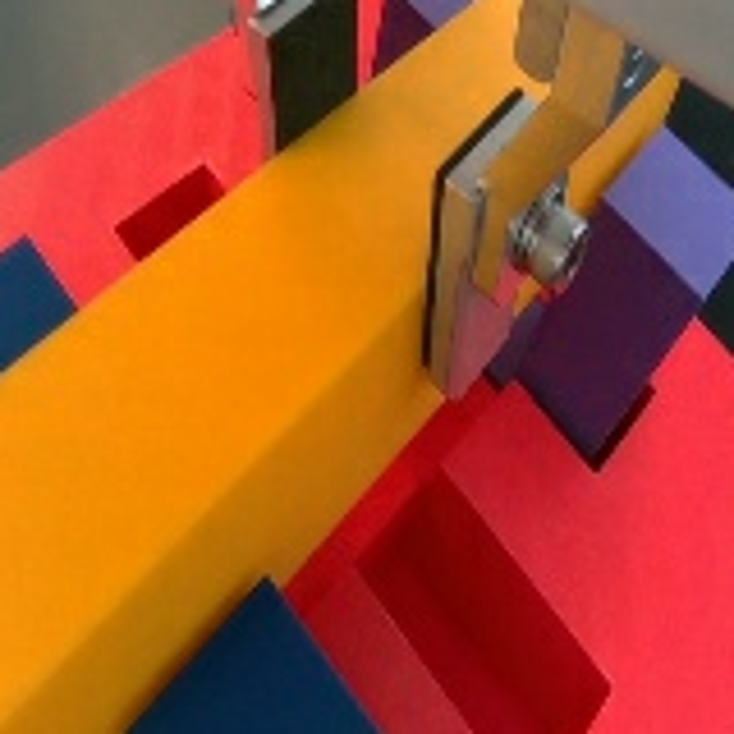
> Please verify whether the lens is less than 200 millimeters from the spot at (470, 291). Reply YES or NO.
YES
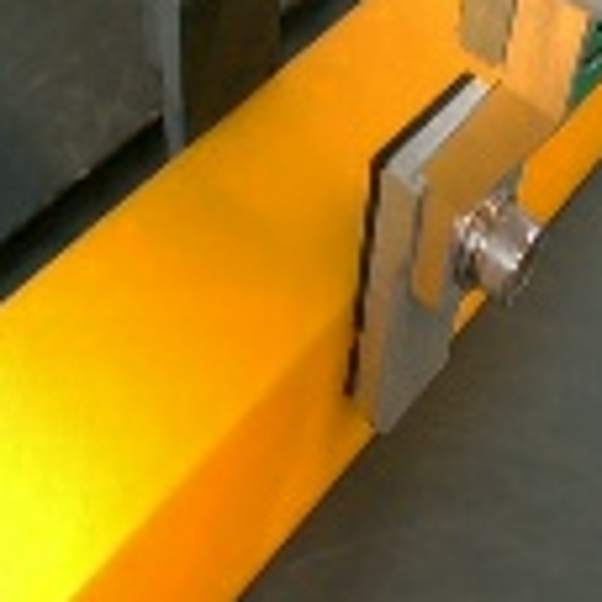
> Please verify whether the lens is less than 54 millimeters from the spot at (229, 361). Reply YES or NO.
NO
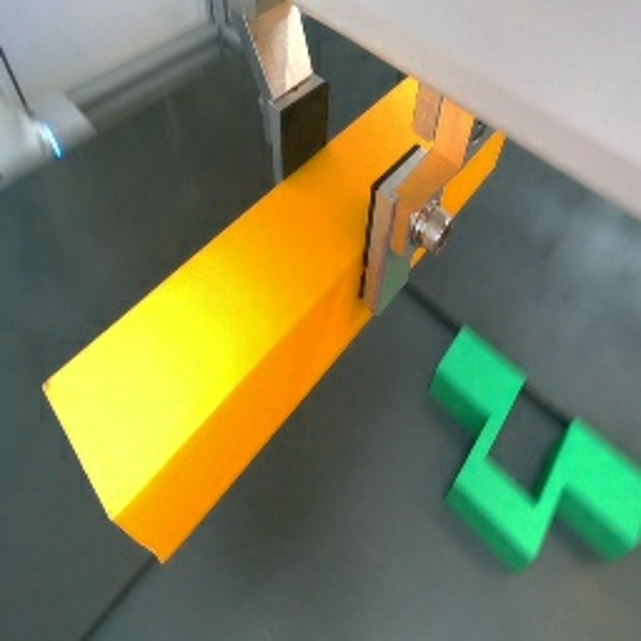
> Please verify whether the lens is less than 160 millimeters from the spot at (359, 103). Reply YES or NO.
NO
